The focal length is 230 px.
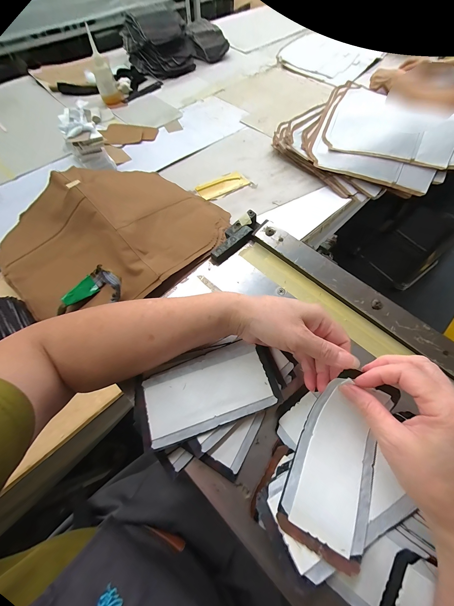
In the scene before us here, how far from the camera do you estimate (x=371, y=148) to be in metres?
0.599

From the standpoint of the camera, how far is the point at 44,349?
0.224 meters

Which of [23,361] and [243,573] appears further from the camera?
[243,573]

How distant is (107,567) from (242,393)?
18.1cm

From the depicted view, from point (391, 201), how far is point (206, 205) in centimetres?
117.4

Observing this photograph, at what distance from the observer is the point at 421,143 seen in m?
0.572

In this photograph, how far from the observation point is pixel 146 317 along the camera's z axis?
0.233m

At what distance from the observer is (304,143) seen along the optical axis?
0.659m

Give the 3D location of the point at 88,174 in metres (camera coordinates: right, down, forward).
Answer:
(-0.303, -0.281, 0.505)

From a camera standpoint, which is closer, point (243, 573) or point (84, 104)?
point (243, 573)

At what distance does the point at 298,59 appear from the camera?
3.388 feet

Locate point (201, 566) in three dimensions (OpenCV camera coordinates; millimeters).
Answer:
(-37, 376, 331)

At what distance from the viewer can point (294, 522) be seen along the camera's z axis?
20.5 centimetres

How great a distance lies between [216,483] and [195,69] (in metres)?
1.409

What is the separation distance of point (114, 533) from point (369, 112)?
100.0 centimetres

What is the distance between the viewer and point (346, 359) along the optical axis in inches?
8.61

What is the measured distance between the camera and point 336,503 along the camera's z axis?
210mm

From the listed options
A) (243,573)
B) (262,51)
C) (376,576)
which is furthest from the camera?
(262,51)

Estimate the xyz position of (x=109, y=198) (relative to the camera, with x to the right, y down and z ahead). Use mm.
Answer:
(-245, -217, 479)

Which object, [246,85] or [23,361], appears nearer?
[23,361]

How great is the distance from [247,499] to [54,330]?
25.5cm

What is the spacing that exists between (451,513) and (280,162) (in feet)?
2.509

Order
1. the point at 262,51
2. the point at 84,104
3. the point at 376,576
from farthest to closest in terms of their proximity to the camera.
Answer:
the point at 262,51, the point at 84,104, the point at 376,576
